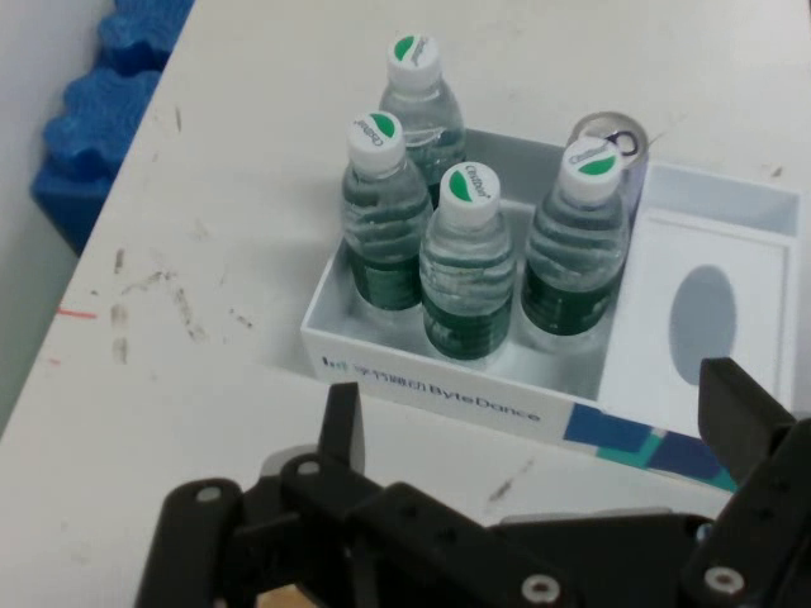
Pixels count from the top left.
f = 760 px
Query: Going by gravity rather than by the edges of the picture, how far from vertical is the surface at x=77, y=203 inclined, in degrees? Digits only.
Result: 4
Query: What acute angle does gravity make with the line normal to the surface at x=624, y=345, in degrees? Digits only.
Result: 6
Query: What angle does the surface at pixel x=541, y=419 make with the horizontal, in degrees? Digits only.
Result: 90
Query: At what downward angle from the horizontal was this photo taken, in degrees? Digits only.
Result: 59
